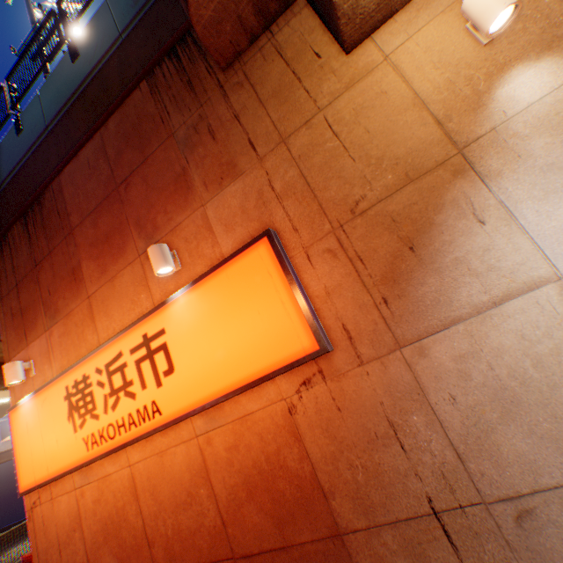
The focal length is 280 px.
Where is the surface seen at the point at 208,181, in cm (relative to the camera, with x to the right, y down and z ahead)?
(-113, -153, 432)

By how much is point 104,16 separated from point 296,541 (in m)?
9.98

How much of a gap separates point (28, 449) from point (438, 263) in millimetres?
7649

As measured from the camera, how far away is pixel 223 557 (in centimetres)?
361

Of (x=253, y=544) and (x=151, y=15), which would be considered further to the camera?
(x=151, y=15)

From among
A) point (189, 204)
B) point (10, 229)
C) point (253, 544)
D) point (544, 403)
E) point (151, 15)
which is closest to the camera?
point (544, 403)

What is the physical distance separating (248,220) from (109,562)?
578cm

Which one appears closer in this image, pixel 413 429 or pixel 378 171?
pixel 413 429

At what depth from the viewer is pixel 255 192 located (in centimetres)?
393

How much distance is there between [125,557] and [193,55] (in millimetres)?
8073

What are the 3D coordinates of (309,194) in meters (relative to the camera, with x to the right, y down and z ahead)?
(0.35, -1.10, 3.58)

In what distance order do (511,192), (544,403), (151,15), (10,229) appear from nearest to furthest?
1. (544,403)
2. (511,192)
3. (151,15)
4. (10,229)

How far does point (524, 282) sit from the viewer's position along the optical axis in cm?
258

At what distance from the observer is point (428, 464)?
2.76 m

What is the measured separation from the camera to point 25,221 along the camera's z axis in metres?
6.60

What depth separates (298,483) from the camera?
3289 mm

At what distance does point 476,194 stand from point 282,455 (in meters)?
3.58

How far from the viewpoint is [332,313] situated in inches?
130

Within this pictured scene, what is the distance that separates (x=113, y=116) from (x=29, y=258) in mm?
3717

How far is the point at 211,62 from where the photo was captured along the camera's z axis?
452cm

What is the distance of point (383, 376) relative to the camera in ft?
9.86

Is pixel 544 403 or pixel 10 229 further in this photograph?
pixel 10 229

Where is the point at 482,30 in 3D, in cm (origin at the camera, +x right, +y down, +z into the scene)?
(189, -236, 265)
